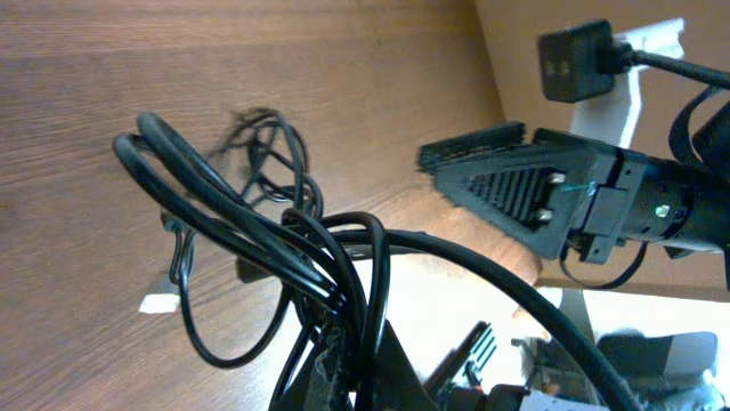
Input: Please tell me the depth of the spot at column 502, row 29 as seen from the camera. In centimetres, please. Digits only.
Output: 89.5
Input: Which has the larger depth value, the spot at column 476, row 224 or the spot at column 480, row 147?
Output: spot at column 476, row 224
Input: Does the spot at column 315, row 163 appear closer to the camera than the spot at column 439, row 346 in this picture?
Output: yes
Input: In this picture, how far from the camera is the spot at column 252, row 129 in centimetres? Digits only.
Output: 45.1
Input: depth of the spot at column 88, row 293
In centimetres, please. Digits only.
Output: 32.3
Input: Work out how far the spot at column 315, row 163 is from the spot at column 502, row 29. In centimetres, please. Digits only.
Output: 66.8
